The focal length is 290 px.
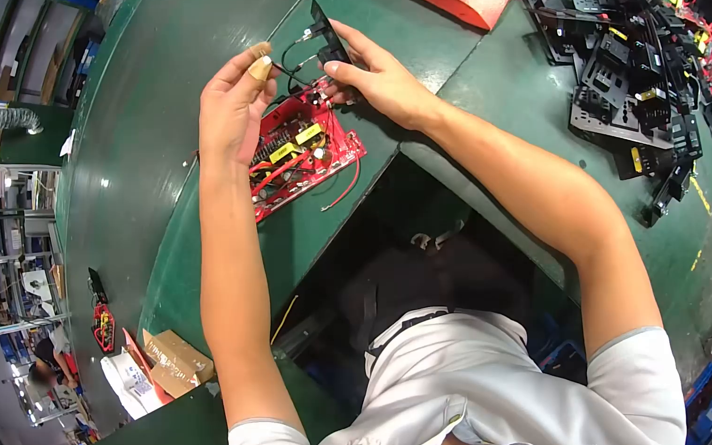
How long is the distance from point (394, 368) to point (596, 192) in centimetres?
34.9

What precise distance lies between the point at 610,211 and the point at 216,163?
0.378 m

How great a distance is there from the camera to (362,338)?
50.1cm

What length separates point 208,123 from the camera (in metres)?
0.241

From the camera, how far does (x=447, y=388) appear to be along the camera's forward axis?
10.43 inches

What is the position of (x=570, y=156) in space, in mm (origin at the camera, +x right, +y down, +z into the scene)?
(253, -73, 265)

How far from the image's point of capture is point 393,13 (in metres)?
0.314

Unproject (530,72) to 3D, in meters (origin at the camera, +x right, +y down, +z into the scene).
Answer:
(0.215, -0.180, 0.268)

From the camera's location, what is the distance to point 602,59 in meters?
0.189

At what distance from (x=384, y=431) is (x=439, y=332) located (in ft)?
0.657

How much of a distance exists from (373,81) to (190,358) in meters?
0.576

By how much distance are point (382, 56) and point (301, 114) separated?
14.1 cm

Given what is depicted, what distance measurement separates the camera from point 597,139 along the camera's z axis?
24.3cm

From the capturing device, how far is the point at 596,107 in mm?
223

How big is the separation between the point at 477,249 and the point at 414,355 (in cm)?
23.0

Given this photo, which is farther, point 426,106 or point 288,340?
point 288,340

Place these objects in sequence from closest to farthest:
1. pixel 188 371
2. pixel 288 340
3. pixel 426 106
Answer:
pixel 426 106 < pixel 188 371 < pixel 288 340

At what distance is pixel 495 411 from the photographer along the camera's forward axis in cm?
19.7

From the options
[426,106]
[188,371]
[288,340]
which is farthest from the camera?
[288,340]

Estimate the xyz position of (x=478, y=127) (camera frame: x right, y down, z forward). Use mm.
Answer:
(117, -89, 245)

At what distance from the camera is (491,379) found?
23.5 cm
